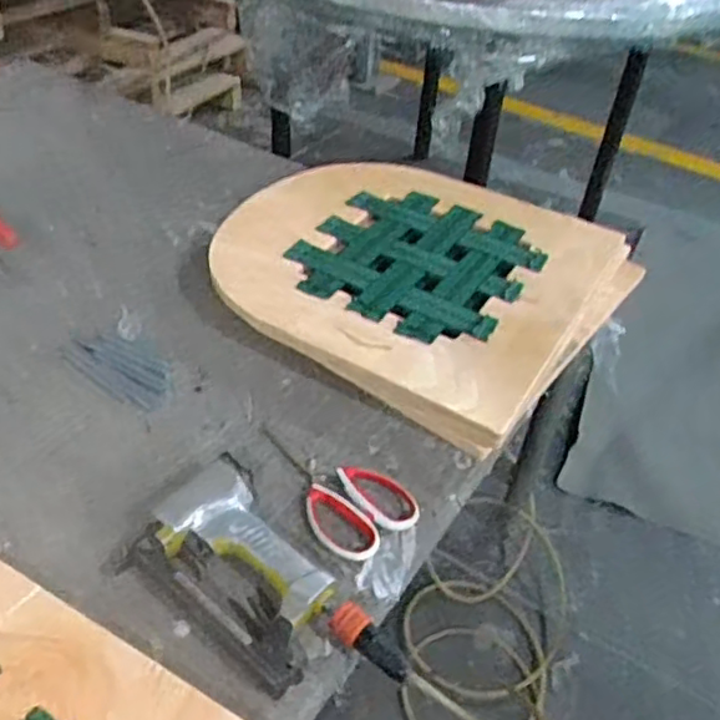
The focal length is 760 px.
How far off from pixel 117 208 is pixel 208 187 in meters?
0.14

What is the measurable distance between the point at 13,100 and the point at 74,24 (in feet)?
3.35

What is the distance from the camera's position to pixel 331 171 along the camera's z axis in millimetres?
1132

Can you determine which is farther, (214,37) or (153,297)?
(214,37)

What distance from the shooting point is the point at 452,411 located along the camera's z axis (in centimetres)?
76.8

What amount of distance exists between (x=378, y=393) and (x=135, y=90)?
6.170ft

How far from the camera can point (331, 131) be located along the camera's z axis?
7.785 ft

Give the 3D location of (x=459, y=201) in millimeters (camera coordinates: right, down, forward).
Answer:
(142, -227, 1093)

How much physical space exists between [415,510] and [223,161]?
72.0 centimetres

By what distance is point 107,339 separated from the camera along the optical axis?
889 millimetres

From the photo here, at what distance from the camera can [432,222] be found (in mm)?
1062

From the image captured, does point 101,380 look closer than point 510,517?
Yes

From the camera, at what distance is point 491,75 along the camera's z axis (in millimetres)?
1373

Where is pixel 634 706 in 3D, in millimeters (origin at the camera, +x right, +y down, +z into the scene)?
(410, 517, 1139)

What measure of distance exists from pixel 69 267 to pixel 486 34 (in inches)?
31.90

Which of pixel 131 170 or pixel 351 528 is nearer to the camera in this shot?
pixel 351 528

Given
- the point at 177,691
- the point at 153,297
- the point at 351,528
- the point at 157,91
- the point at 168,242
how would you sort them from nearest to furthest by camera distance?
the point at 177,691, the point at 351,528, the point at 153,297, the point at 168,242, the point at 157,91

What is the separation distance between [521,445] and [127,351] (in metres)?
0.72

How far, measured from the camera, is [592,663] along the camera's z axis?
1.18 meters

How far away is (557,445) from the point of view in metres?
1.44

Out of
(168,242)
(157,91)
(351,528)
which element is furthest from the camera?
(157,91)

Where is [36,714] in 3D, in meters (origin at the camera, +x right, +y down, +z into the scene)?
(-0.234, 0.257, 0.553)

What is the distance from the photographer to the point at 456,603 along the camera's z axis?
4.045ft
